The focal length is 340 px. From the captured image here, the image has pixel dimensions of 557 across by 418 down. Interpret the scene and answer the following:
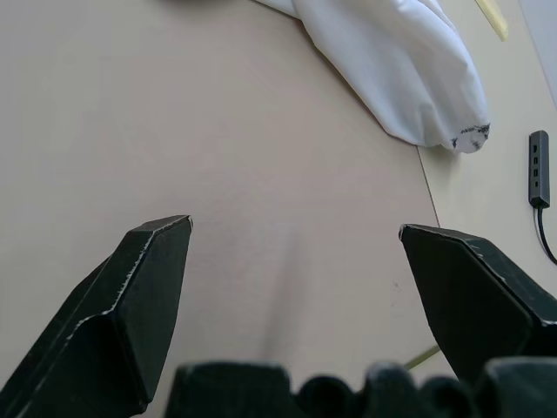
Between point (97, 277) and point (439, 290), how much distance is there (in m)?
0.075

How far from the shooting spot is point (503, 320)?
6.1 centimetres

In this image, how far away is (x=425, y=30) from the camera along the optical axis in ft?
0.754

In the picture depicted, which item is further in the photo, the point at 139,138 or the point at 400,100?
the point at 400,100

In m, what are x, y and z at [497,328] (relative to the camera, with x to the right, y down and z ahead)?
(0.042, 0.023, 0.063)

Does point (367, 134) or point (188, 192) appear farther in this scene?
point (367, 134)

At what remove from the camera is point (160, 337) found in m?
0.074

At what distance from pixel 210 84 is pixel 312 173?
0.087 metres

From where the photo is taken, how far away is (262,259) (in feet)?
0.630

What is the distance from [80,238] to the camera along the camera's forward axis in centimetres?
14.4

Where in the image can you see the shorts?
(400, 78)

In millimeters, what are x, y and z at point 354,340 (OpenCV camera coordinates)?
(50, 82, 209)

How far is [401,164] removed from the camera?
0.296 m

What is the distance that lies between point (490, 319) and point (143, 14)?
21.1cm

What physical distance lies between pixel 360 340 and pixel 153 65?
0.658ft

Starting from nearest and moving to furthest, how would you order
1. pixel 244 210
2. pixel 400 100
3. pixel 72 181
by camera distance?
pixel 72 181, pixel 244 210, pixel 400 100

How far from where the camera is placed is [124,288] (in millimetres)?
60

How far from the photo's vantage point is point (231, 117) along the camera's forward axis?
0.675ft
